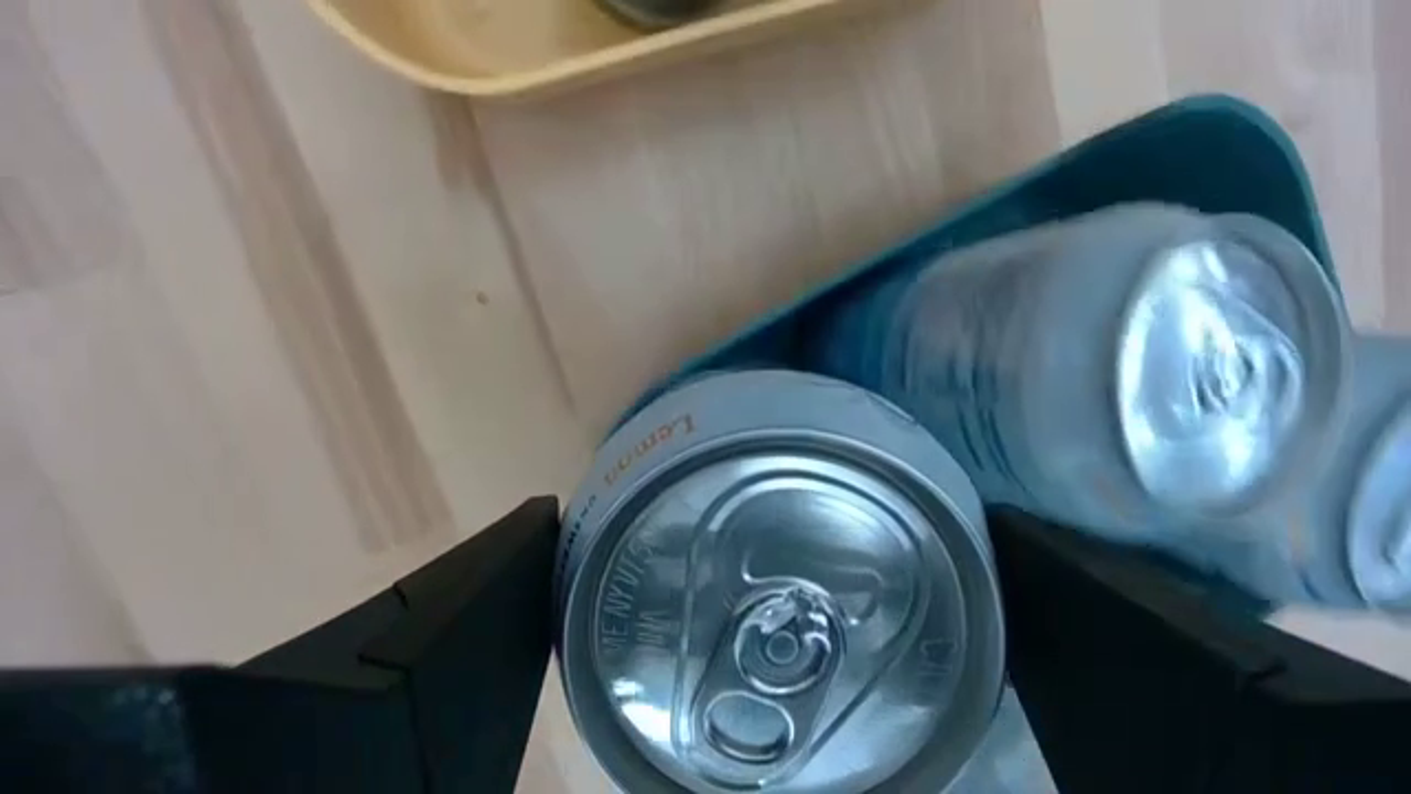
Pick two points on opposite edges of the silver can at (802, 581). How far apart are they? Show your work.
Actual size ≈ 5.5 cm
Edge pixels: (556, 581), (995, 581)
Size in pixels = 995 - 556 = 439 px
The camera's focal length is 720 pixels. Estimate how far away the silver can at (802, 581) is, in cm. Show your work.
Depth = focal length · actual size / size in pixels = 720 · 5.5 / 439 = 9.0 cm
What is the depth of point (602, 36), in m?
0.202
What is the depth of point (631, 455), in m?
0.093
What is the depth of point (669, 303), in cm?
22.4
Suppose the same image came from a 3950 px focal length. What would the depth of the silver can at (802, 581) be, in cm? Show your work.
Depth = focal length · actual size / size in pixels = 3950 · 5.5 / 439 = 49.5 cm
